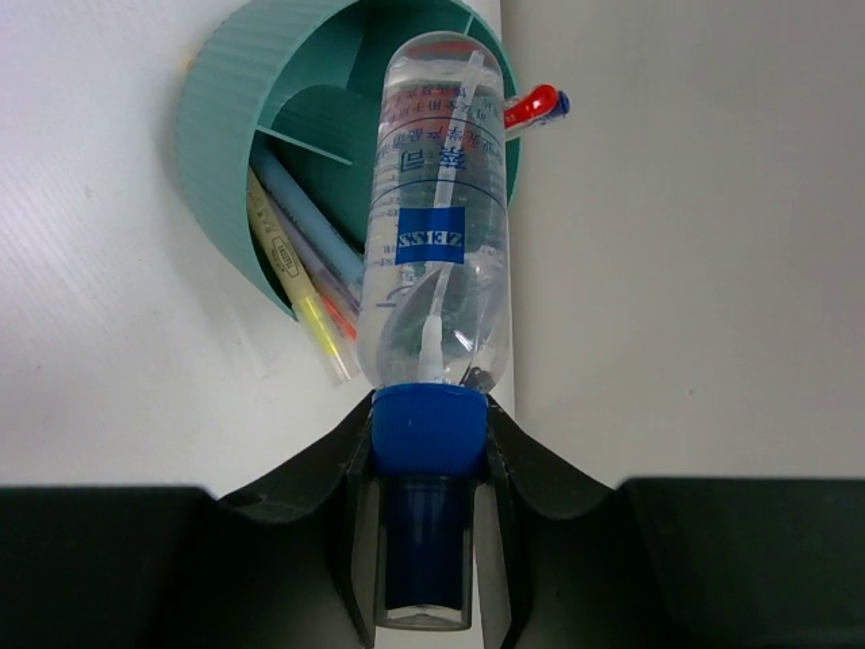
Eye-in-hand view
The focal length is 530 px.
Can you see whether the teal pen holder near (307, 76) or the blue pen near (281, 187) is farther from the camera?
The teal pen holder.
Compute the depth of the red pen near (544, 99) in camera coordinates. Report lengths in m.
0.166 meters.
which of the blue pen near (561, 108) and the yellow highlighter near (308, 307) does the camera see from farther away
The yellow highlighter.
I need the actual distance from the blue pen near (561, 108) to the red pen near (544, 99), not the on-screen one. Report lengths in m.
0.010 meters.
